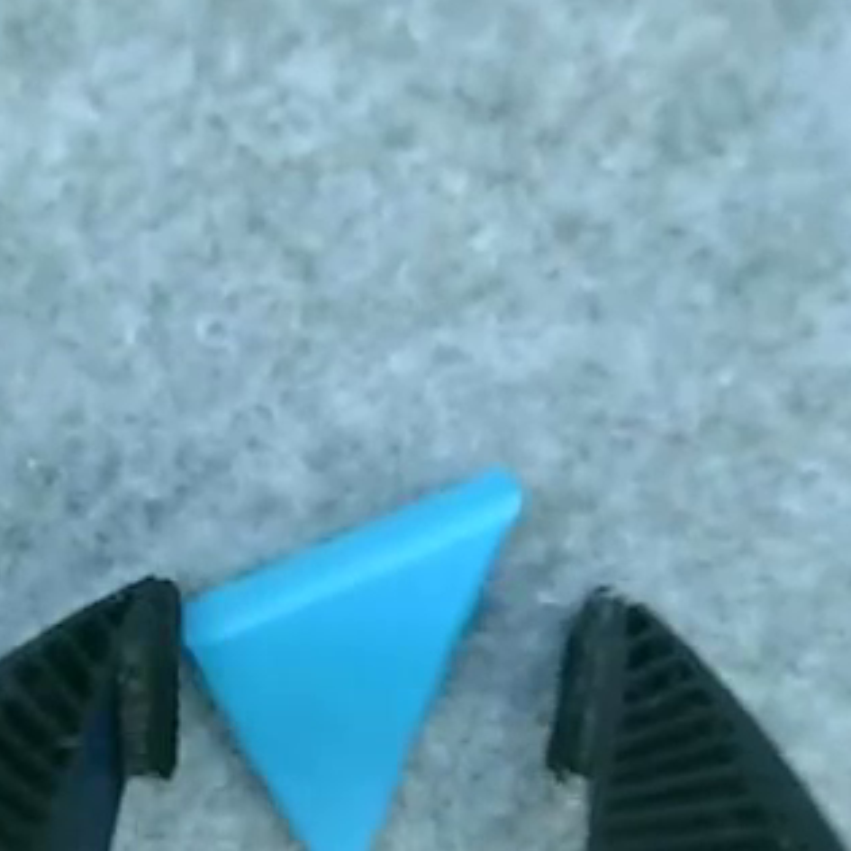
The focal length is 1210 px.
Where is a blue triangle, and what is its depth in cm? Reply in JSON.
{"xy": [322, 649], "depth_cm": 11.4}
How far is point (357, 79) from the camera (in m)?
0.11
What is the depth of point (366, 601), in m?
0.11
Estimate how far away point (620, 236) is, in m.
0.11
